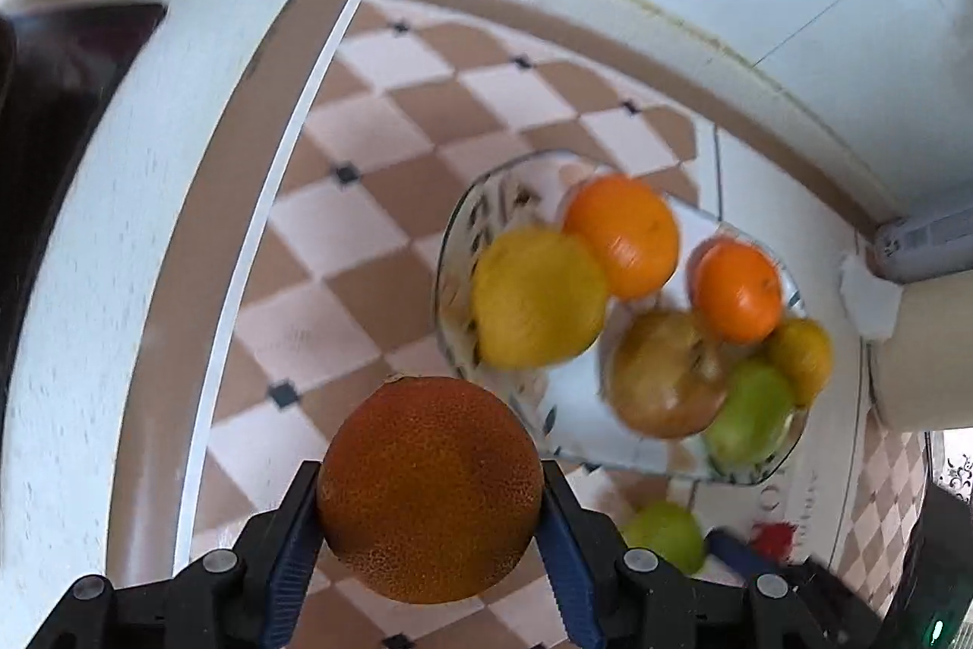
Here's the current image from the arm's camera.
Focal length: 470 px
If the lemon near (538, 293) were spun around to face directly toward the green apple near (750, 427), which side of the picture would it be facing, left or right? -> Right
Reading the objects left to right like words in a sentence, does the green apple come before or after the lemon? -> After
